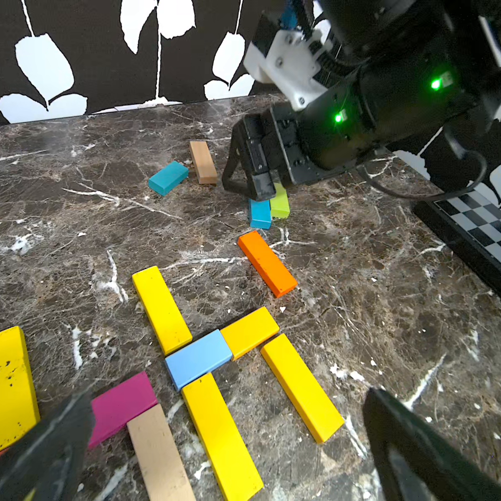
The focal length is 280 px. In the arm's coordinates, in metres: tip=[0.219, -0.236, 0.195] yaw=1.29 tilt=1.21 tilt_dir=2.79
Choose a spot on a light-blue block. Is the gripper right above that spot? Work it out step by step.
Light-blue block: at (207, 352)
Spot straight below the gripper: (185, 464)
Gap right in the picture ≈ 0.014 m
Gap up in the picture ≈ 0.083 m
Picture right, in the arm's axes = (cos(yaw), sin(yaw)) = (cos(1.29), sin(1.29)) = (0.277, 0.961)
Picture up, in the arm's axes = (-sin(yaw), cos(yaw)) = (-0.961, 0.277)
Move = gap right * picture right + gap up * picture up = 0.014 * (0.277, 0.961) + 0.083 * (-0.961, 0.277) = (-0.076, 0.036) m
Target = tip + move = (0.219, -0.236) + (-0.076, 0.036) = (0.143, -0.200) m
Length of the move = sqrt((-0.076)^2 + 0.036^2) = 0.084 m
Lined up (within 0.02 m)? 0.084 >= 0.02, so no
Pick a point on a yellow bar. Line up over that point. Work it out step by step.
Yellow bar: at (237, 477)
Spot straight below the gripper: (185, 464)
Gap right in the picture ≈ 0.042 m
Gap up in the picture ≈ -0.008 m
Picture right, in the arm's axes = (cos(yaw), sin(yaw)) = (cos(1.29), sin(1.29)) = (0.277, 0.961)
Picture up, in the arm's axes = (-sin(yaw), cos(yaw)) = (-0.961, 0.277)
Move = gap right * picture right + gap up * picture up = 0.042 * (0.277, 0.961) + (-0.008) * (-0.961, 0.277) = (0.019, 0.038) m
Target = tip + move = (0.219, -0.236) + (0.019, 0.038) = (0.238, -0.198) m
Length of the move = sqrt(0.019^2 + 0.038^2) = 0.042 m
Lined up to begin with (within 0.02 m)? 0.042 >= 0.02, so no
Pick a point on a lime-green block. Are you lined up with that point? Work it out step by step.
Lime-green block: at (282, 207)
Spot straight below the gripper: (185, 464)
Gap right in the picture ≈ 0.120 m
Gap up in the picture ≈ 0.294 m
Picture right, in the arm's axes = (cos(yaw), sin(yaw)) = (cos(1.29), sin(1.29)) = (0.277, 0.961)
Picture up, in the arm's axes = (-sin(yaw), cos(yaw)) = (-0.961, 0.277)
Move = gap right * picture right + gap up * picture up = 0.120 * (0.277, 0.961) + 0.294 * (-0.961, 0.277) = (-0.249, 0.197) m
Target = tip + move = (0.219, -0.236) + (-0.249, 0.197) = (-0.030, -0.039) m
Length of the move = sqrt((-0.249)^2 + 0.197^2) = 0.318 m
Lined up (within 0.02 m)? 0.318 >= 0.02, so no
